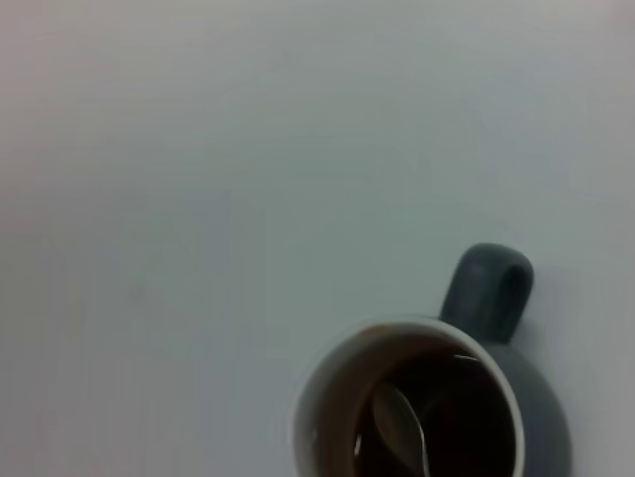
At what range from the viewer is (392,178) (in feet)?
1.26

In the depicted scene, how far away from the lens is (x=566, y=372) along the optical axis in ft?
1.09

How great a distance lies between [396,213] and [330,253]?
0.04 metres

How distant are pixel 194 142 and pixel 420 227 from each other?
13.8 centimetres

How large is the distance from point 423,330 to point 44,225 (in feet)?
0.87

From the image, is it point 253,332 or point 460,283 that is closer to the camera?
point 460,283

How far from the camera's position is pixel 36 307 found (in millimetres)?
450

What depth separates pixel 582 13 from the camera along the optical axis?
37.0cm

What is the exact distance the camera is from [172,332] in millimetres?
412

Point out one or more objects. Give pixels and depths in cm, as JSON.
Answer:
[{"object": "spoon bowl", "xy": [397, 424], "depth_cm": 32.1}, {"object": "cup", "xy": [330, 464], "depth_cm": 31.2}]

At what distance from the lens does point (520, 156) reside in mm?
363

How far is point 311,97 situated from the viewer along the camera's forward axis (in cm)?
41.4

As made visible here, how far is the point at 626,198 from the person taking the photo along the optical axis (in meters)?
0.34

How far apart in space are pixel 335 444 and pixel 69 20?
324mm

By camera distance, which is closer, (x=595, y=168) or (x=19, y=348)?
(x=595, y=168)

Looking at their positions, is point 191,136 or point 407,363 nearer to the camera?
point 407,363

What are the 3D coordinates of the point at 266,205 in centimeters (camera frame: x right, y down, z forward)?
(-2.6, -1.7, 40.8)

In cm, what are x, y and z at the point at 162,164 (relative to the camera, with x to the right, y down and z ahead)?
(-8.5, -4.1, 44.1)
